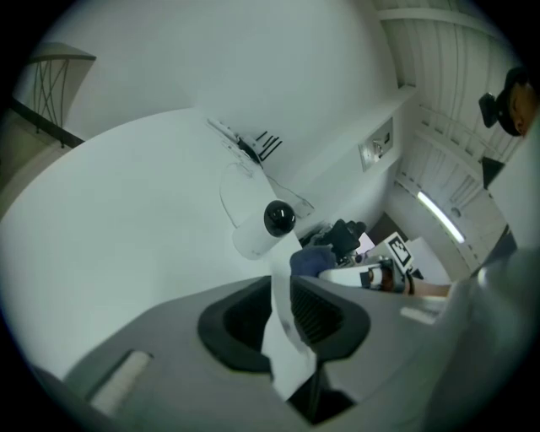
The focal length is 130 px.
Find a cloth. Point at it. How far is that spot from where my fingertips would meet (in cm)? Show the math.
Where the fingertips would meet: pixel (283, 273), depth ≈ 11.0 cm
Cloth: pixel (313, 259), depth ≈ 17.1 cm
Forward = object depth - fingertip depth = 17.1 - 11.0 = 6.1 cm
Right of the fingertips ≈ 4.7 cm
Down from the fingertips ≈ 1.0 cm
Straight-line distance = √(forward² + right² + down²) = √(6.1² + 4.7² + 1.0²) = 7.8 cm
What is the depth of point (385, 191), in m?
2.321
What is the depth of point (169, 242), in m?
0.129
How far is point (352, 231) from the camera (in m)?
1.599
